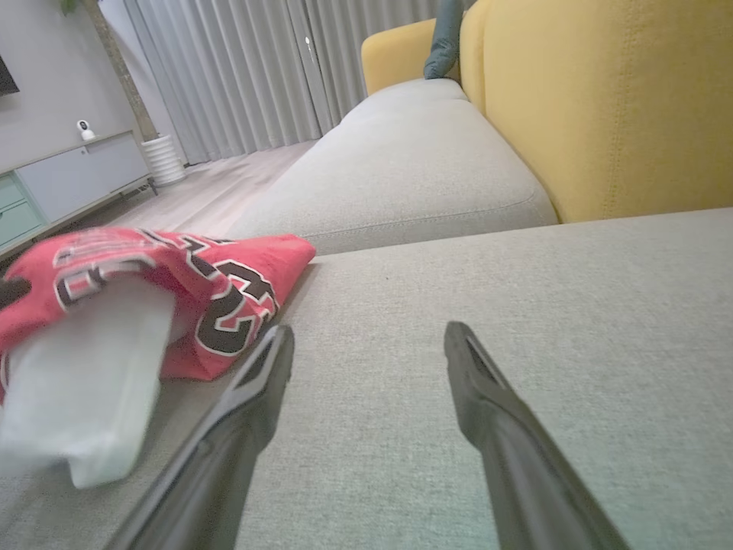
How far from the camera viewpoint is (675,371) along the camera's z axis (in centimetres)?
17.9

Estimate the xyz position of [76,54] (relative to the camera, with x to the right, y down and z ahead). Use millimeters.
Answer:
(-2160, -1645, 2823)

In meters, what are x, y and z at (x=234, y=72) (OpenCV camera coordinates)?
(-1.202, -1.834, 3.522)

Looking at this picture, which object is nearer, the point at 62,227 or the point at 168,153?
the point at 62,227

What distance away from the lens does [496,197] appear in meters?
0.55

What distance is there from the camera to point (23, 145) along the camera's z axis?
2.36 meters

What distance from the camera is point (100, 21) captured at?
296.8 centimetres

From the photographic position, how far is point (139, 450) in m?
0.20

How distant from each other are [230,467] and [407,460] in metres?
0.12

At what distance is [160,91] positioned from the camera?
3.62 meters

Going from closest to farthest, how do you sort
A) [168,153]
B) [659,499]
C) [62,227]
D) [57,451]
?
[659,499], [57,451], [62,227], [168,153]

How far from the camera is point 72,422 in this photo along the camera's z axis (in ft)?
0.61

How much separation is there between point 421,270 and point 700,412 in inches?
7.96

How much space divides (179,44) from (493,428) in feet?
14.10

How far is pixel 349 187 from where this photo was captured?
0.65 metres

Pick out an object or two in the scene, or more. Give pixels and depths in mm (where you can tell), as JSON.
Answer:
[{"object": "garment", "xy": [225, 276]}, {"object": "yellow back cushion", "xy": [639, 99], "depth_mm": 405}]

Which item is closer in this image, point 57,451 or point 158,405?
point 57,451

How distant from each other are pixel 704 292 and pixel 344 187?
1.710 feet
